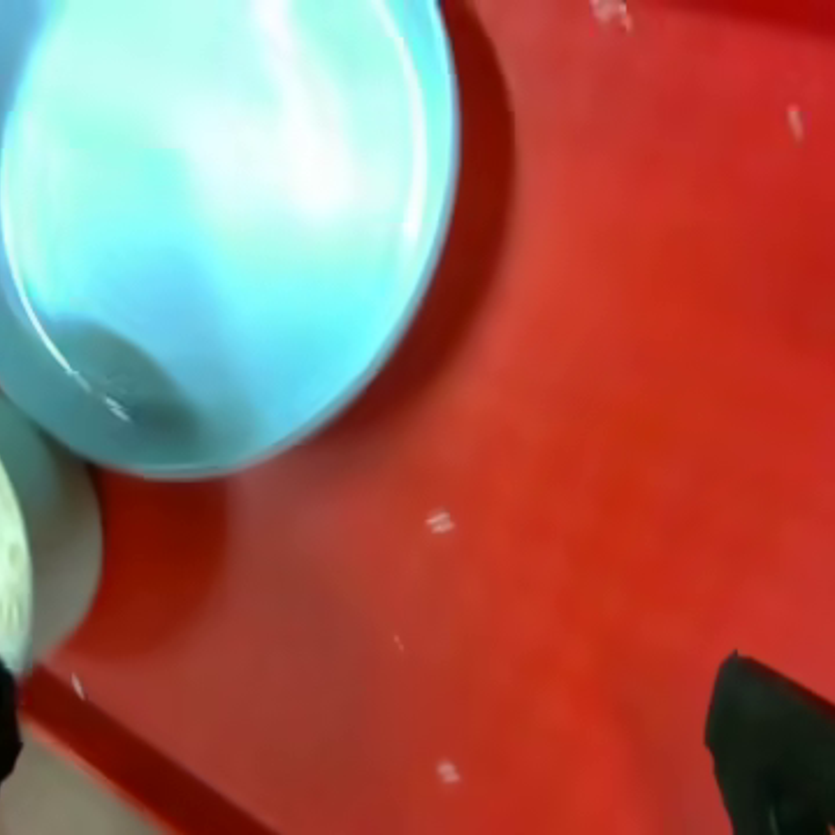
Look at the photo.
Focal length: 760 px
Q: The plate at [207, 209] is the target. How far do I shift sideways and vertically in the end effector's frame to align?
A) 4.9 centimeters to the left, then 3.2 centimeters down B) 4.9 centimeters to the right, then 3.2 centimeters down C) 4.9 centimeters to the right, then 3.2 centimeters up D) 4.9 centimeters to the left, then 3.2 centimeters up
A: D
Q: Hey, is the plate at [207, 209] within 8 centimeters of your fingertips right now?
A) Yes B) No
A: B
